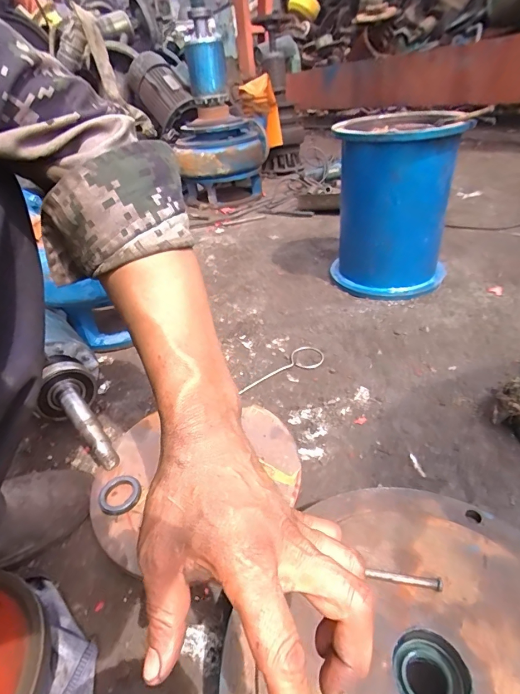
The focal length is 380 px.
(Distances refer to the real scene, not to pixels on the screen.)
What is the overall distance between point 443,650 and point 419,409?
1.025ft

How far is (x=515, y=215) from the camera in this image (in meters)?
1.073

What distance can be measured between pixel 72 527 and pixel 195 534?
1.087 ft

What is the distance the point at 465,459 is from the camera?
1.577 ft

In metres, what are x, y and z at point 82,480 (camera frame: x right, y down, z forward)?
(-0.225, 0.169, 0.488)

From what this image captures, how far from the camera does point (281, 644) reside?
18.0 cm

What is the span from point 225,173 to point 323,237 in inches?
20.30

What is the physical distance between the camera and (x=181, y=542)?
210 mm

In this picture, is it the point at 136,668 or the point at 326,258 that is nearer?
the point at 136,668

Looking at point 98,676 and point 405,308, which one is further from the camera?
point 405,308

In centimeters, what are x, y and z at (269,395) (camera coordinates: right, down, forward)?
(1.6, 7.8, 61.6)

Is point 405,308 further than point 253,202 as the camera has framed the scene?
No

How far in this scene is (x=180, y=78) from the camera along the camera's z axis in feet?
5.588

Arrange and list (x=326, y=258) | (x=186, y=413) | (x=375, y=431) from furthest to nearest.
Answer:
(x=326, y=258) → (x=375, y=431) → (x=186, y=413)

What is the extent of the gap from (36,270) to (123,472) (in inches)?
10.10

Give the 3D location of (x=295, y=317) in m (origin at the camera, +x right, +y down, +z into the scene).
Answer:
(0.073, -0.061, 0.792)

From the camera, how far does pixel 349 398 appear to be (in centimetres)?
59.2

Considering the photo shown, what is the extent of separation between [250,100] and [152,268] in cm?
172.7

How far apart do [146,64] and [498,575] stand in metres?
2.104

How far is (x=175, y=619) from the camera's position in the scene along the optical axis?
209 mm

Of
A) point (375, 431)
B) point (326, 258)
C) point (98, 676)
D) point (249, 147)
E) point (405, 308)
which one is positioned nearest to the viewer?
point (98, 676)

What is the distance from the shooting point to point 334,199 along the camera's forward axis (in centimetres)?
121.7

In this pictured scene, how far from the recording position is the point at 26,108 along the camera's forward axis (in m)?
0.236
